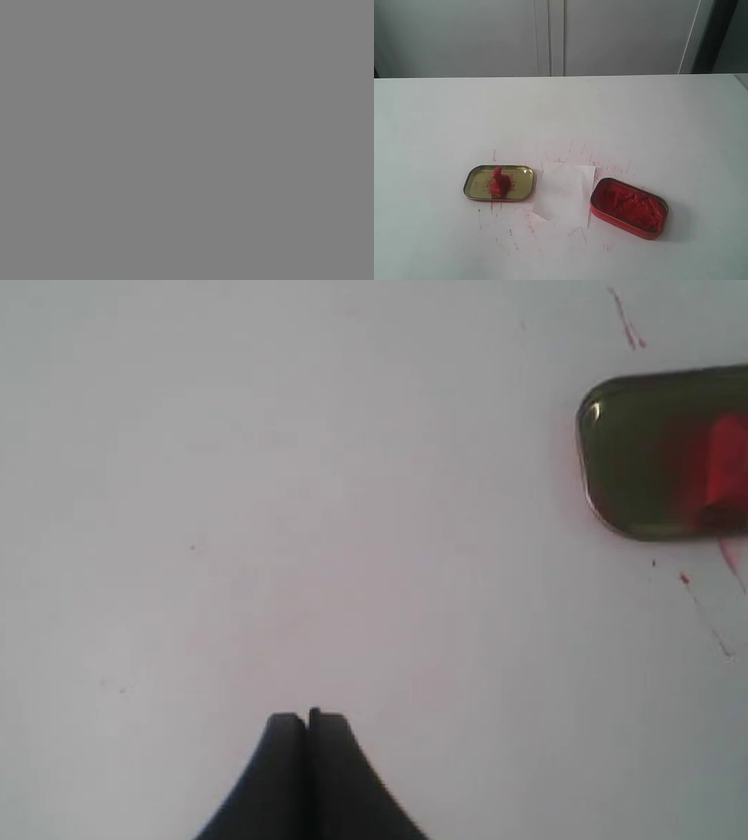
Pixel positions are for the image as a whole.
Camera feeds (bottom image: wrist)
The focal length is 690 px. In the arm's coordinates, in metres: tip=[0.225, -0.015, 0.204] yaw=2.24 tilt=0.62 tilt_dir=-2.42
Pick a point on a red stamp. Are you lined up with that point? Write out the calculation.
Red stamp: pixel (727, 464)
Where the gripper would land if lowered vertically: (318, 763)
Gap right in the picture: about 0.197 m
Gap up in the picture: about 0.139 m
Picture right, in the arm's axes = (cos(yaw), sin(yaw)) = (cos(2.24), sin(2.24)) = (-0.620, 0.784)
Picture up, in the arm's axes = (-sin(yaw), cos(yaw)) = (-0.784, -0.620)
Move = gap right * picture right + gap up * picture up = 0.197 * (-0.620, 0.784) + 0.139 * (-0.784, -0.620) = (-0.231, 0.068) m
Goal = tip + move = (0.225, -0.015) + (-0.231, 0.068) = (-0.006, 0.053) m
Length of the move = sqrt((-0.231)^2 + 0.068^2) = 0.241 m
Lined up (within 0.02 m)? 0.241 >= 0.02, so no
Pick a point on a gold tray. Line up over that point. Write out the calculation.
Gold tray: pixel (643, 449)
Where the gripper would land if lowered vertically: (318, 763)
Gap right in the picture: about 0.159 m
Gap up in the picture: about 0.148 m
Picture right, in the arm's axes = (cos(yaw), sin(yaw)) = (cos(2.24), sin(2.24)) = (-0.620, 0.784)
Picture up, in the arm's axes = (-sin(yaw), cos(yaw)) = (-0.784, -0.620)
Move = gap right * picture right + gap up * picture up = 0.159 * (-0.620, 0.784) + 0.148 * (-0.784, -0.620) = (-0.215, 0.033) m
Goal = tip + move = (0.225, -0.015) + (-0.215, 0.033) = (0.010, 0.018) m
Length of the move = sqrt((-0.215)^2 + 0.033^2) = 0.218 m
Lined up to begin with (within 0.02 m)? 0.218 >= 0.02, so no
